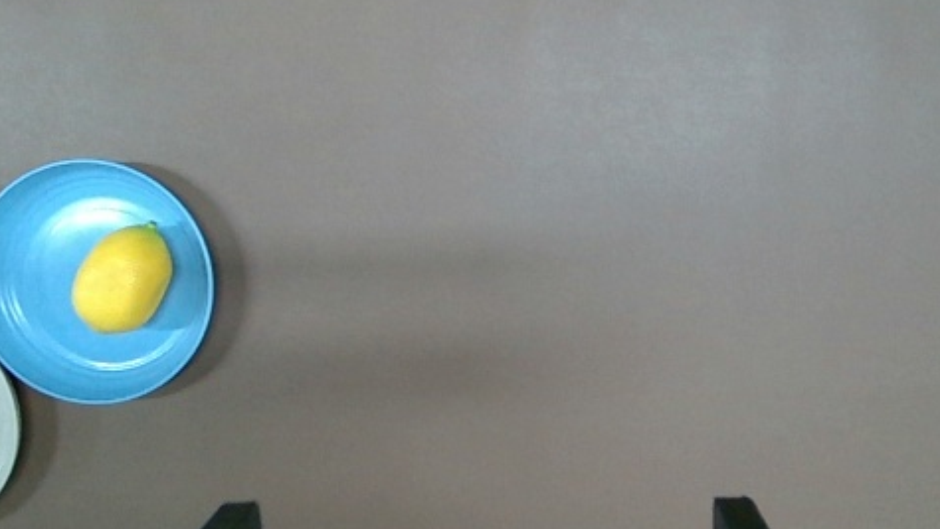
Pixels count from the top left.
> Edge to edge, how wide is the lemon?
8.1 cm, roughly.
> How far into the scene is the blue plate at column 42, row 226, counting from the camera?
It's roughly 63.2 cm from the lens.
